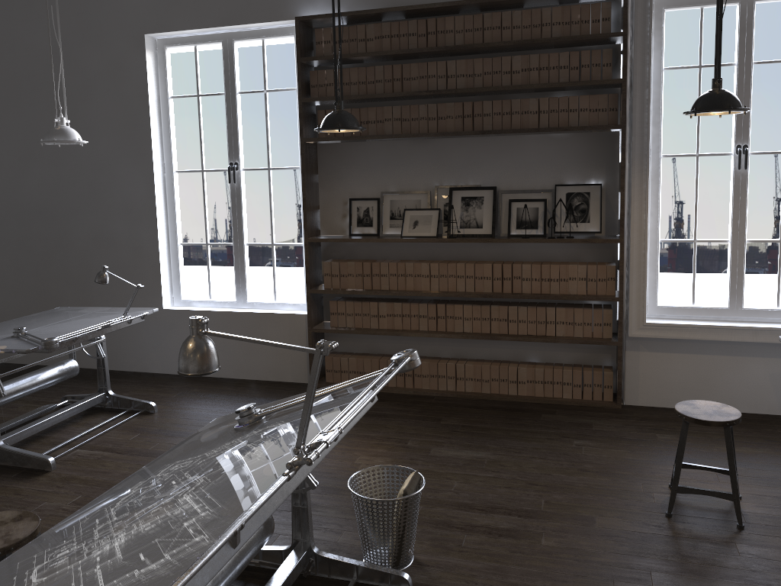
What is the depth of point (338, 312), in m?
5.651
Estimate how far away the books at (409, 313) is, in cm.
551.3
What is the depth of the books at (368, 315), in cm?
560.9
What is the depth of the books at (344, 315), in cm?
566.4
